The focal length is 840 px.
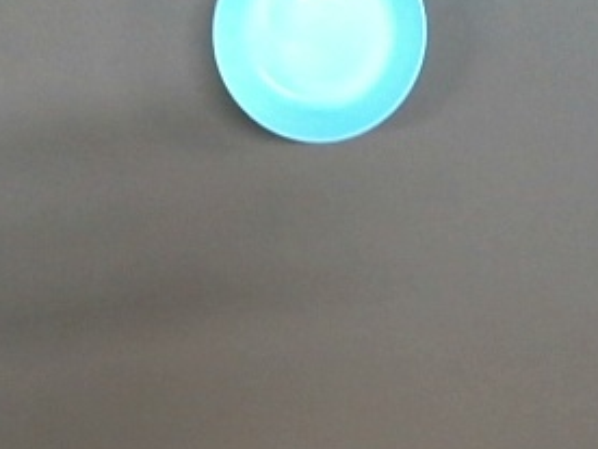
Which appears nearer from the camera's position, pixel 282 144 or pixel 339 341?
pixel 282 144

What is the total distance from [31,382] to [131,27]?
0.840 feet

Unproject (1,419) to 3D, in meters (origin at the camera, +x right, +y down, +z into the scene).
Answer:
(-0.216, 0.141, 0.591)

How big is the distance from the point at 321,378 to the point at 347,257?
90 millimetres

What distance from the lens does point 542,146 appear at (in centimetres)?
53.5

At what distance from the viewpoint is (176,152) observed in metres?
0.540

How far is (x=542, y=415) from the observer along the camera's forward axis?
0.585 metres

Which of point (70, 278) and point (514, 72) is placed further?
point (70, 278)

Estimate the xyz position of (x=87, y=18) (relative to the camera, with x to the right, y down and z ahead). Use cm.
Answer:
(-12.9, -12.5, 51.8)

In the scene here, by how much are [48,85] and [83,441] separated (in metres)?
0.253

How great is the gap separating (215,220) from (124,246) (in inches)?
2.51

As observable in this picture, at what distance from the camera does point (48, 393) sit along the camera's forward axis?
0.586 m

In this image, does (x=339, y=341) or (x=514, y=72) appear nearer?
(x=514, y=72)

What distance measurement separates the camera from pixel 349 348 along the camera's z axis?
1.882 feet

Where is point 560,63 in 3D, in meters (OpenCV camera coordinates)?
(0.159, -0.097, 0.522)

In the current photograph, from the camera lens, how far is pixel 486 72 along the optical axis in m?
0.524

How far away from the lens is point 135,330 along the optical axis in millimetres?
573

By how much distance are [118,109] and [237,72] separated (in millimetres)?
83

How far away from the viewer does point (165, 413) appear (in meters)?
0.589

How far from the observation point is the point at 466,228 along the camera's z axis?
1.806 ft

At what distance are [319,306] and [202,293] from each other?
0.080 m
